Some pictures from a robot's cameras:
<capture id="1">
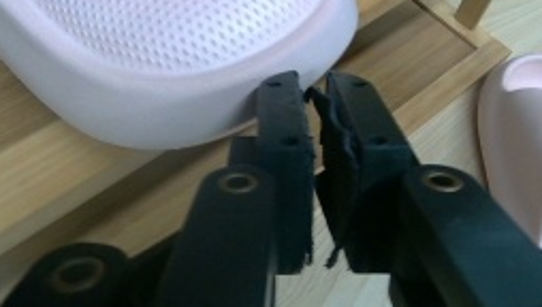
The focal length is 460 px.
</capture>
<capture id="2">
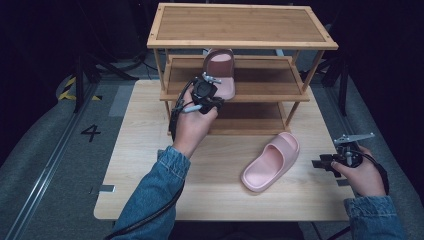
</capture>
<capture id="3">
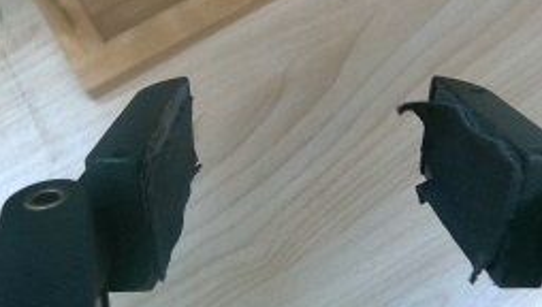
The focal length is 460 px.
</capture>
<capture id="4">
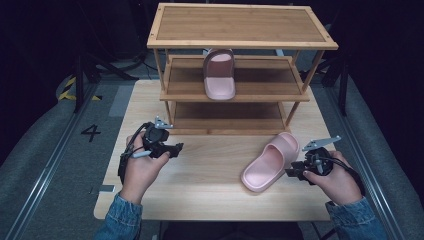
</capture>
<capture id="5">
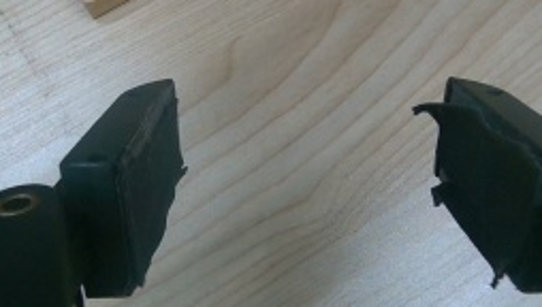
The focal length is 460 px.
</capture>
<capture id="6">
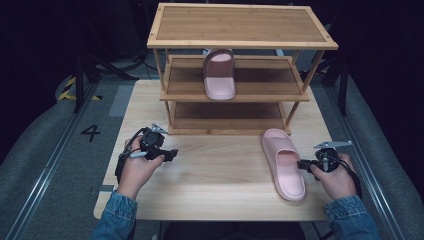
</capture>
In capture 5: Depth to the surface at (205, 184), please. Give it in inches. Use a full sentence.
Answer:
The distance between the camera and the surface at (205, 184) comes out to 6.5 in.
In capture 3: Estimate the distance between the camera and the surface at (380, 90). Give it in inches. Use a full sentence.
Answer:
From the look of it, the surface at (380, 90) is 9.3 in from the camera.
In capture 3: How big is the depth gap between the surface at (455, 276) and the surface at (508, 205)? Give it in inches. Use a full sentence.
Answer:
The distance from the camera to the surface at (455, 276) minus the distance to the surface at (508, 205) comes out to 5.0 in.
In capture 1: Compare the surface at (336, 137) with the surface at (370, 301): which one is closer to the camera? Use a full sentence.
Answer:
Between the surface at (336, 137) and the surface at (370, 301), the one closer to the camera is the surface at (336, 137).
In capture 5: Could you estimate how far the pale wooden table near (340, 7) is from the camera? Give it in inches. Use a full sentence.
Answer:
The photo places the pale wooden table near (340, 7) at a depth of 7.3 in.
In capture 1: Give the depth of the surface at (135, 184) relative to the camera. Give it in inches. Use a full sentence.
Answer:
The estimated depth of the surface at (135, 184) from the camera is 12.5 in.
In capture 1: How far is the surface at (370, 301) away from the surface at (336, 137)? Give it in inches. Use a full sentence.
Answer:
Going straight from the surface at (370, 301) to the surface at (336, 137) covers 8.6 in.
